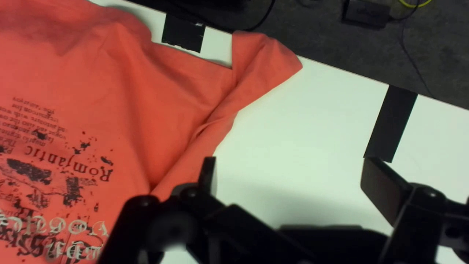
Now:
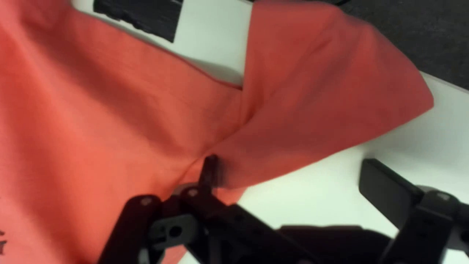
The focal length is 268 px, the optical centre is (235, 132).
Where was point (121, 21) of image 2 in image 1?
[175, 45]
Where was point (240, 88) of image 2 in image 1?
[231, 69]
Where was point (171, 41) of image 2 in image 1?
[199, 52]
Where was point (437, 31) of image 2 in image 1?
[319, 42]
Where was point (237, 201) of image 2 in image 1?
[232, 123]
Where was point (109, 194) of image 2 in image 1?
[170, 133]
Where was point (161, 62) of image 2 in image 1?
[195, 62]
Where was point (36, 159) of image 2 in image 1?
[134, 117]
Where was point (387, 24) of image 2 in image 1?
[288, 40]
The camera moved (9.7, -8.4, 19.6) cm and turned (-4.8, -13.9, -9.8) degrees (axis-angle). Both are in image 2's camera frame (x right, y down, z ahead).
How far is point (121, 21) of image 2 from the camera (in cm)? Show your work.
Match in image 1: (175, 45)
Lens distortion: small
Without the rotation = (175, 45) rotated by (4.8, 13.9, 9.8) degrees = (258, 18)
Disparity in x = 258 − 121 = 137 px
Pixels from centre = 258 − 235 = 23 px
Depth = (focal length × move right − pixels from centre × move ahead) ÷ disparity = (268 × 9.7 − 23 × 19.6) ÷ 137 = (2599.6 − 450.8) ÷ 137 = 2148.8 ÷ 137 = 15.7 cm
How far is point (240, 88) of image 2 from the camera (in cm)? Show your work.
Match in image 1: (231, 69)
Lens distortion: small
Without the rotation = (231, 69) rotated by (4.8, 13.9, 9.8) degrees = (311, 48)
Disparity in x = 311 − 240 = 71 px
Pixels from centre = 311 − 235 = 76 px
Depth = (focal length × move right − pixels from centre × move ahead) ÷ disparity = (268 × 9.7 − 76 × 19.6) ÷ 71 = (2599.6 − 1489.6) ÷ 71 = 1110 ÷ 71 = 15.6 cm
